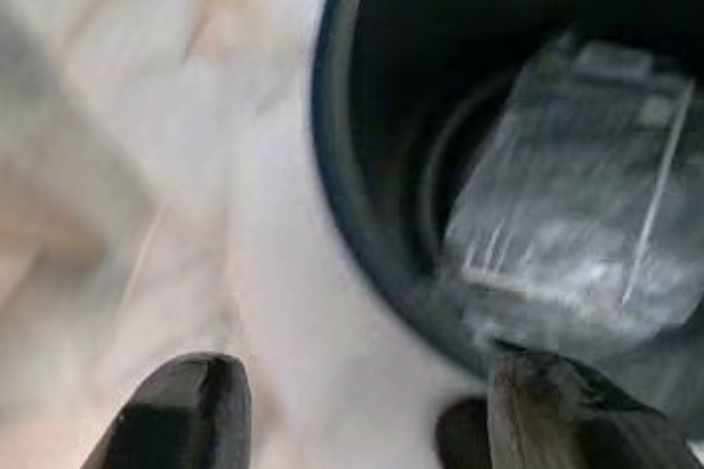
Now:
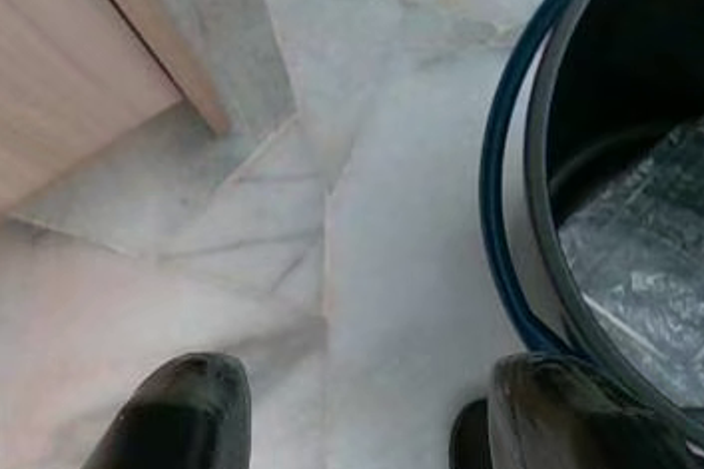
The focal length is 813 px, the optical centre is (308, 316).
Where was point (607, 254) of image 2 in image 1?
[505, 222]
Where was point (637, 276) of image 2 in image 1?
[542, 232]
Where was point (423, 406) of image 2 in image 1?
[397, 432]
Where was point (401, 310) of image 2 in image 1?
[338, 350]
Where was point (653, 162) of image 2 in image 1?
[514, 111]
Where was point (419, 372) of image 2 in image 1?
[380, 402]
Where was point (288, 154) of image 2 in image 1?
[170, 246]
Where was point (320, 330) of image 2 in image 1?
[270, 404]
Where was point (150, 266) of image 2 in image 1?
[87, 405]
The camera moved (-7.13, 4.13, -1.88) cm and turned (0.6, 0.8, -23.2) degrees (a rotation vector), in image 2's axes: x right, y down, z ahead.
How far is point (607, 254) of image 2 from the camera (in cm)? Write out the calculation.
In image 1: (505, 222)
Lens distortion: small
With the camera's turn undone = (505, 222) rotated by (-0.6, -0.8, 23.2) degrees = (512, 313)
Shift in x = 512 - 607 = -95 px
Pixels from centre = 512 - 308 = 204 px
Depth = (focal length * move right - pixels from centre * move ahead) / shift = (813 * (-7.13) - 204 * (-1.88)) / (-95) = (-5796.69 - (-383.52)) / (-95) = -5413.17 / (-95) = 57.0 cm
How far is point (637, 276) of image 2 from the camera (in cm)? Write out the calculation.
In image 1: (542, 232)
Lens distortion: small
With the camera's turn undone = (542, 232) rotated by (-0.6, -0.8, 23.2) degrees = (542, 337)
Shift in x = 542 - 637 = -95 px
Pixels from centre = 542 - 308 = 234 px
Depth = (focal length * move right - pixels from centre * move ahead) / shift = (813 * (-7.13) - 234 * (-1.88)) / (-95) = (-5796.69 - (-439.92)) / (-95) = -5356.77 / (-95) = 56.4 cm
